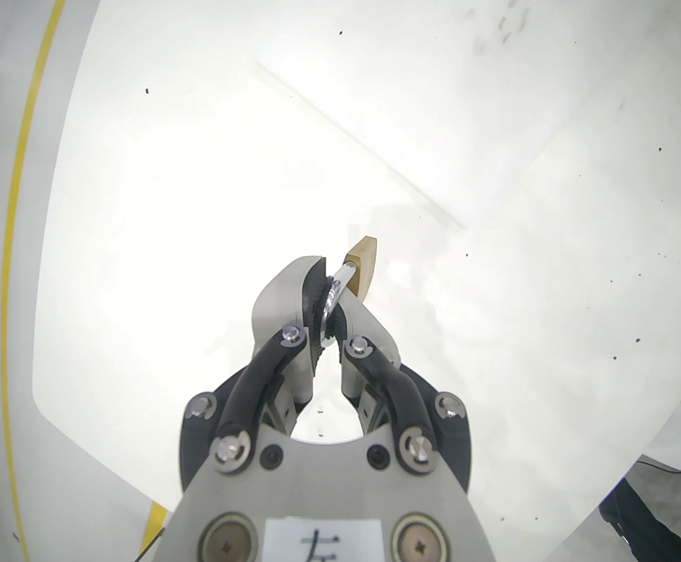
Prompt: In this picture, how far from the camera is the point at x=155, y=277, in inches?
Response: 9 inches

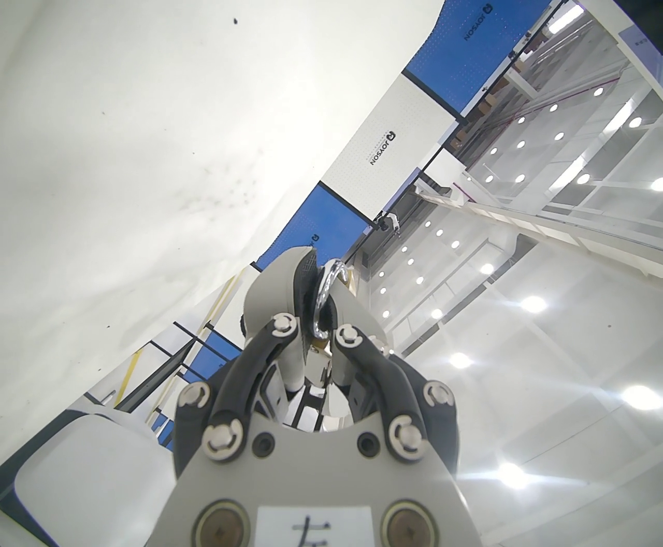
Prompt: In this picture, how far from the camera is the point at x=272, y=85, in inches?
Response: 6 inches

